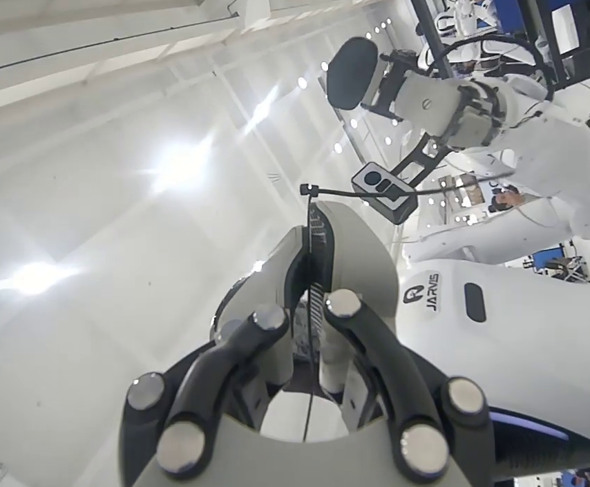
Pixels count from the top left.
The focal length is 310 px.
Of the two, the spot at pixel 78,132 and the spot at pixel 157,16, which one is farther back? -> The spot at pixel 157,16.
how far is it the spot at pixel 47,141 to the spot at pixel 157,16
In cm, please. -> 185 cm.
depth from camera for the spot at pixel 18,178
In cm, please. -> 233 cm.
